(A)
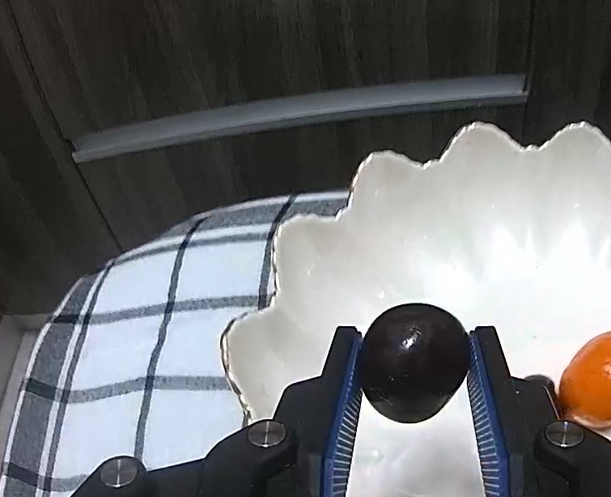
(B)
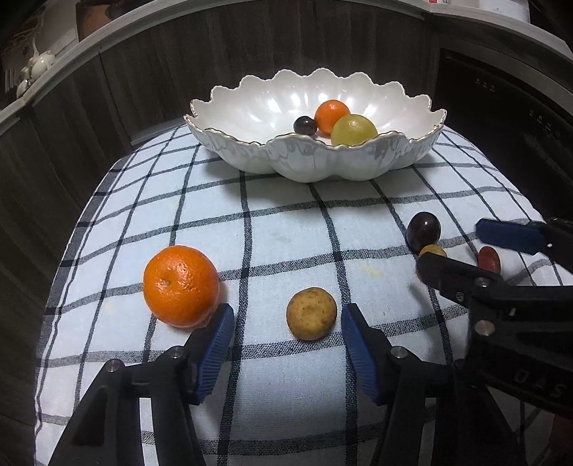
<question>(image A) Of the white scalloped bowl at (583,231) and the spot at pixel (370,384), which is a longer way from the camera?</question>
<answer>the white scalloped bowl at (583,231)</answer>
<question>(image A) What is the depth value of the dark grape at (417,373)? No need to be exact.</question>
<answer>approximately 11 cm</answer>
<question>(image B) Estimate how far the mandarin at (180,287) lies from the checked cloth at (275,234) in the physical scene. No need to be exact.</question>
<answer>approximately 8 cm</answer>
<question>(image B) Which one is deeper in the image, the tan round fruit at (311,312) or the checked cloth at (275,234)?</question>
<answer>the checked cloth</answer>
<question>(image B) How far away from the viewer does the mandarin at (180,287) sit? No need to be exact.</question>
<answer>approximately 10 cm</answer>
